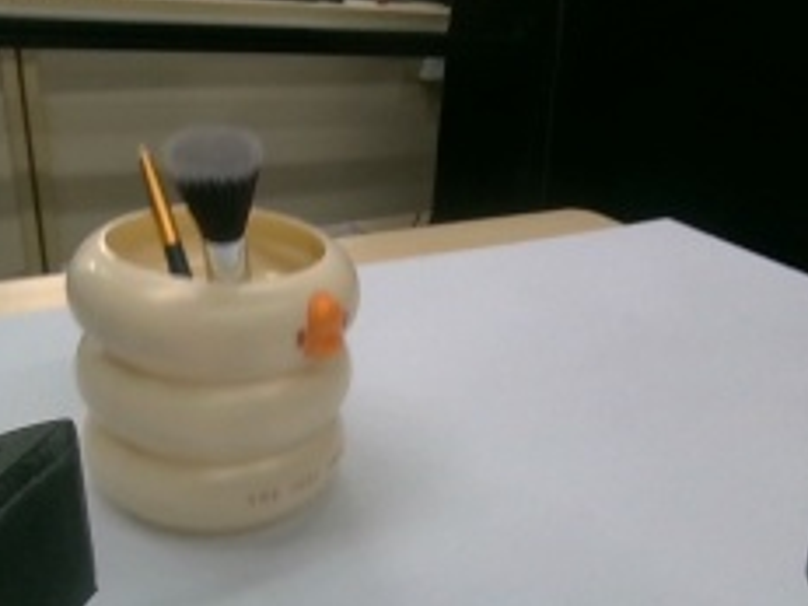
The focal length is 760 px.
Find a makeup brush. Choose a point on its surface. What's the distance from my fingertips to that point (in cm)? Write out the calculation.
Where the fingertips would meet: at (439, 446), depth: about 11.4 cm
Makeup brush: at (211, 155), depth: about 20.9 cm
Ahead = object depth - fingertip depth = 20.9 - 11.4 = 9.5 cm
Right of the fingertips: about -5.5 cm
Down from the fingertips: about -7.4 cm
Straight-line distance = sqrt(ahead^2 + right^2 + down^2) = sqrt(9.5^2 + (-5.5)^2 + (-7.4)^2) = 13.2 cm
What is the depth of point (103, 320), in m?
0.244
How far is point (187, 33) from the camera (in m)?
1.080
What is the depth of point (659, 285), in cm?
56.0
